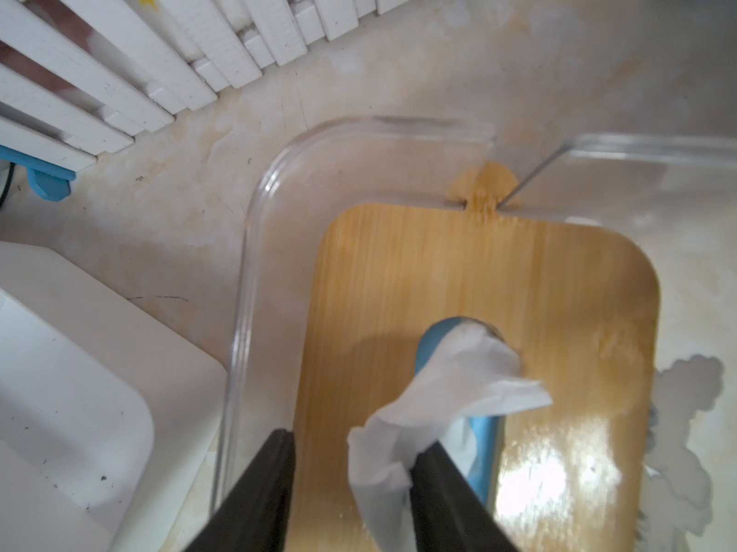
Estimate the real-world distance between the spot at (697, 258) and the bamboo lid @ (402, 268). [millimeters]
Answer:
151 mm
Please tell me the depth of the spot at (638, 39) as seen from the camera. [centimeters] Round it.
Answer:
16 cm
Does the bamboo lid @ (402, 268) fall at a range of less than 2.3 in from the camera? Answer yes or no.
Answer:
no
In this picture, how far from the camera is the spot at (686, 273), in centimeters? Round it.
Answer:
16 cm
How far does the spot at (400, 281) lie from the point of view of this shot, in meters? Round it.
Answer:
0.11 m
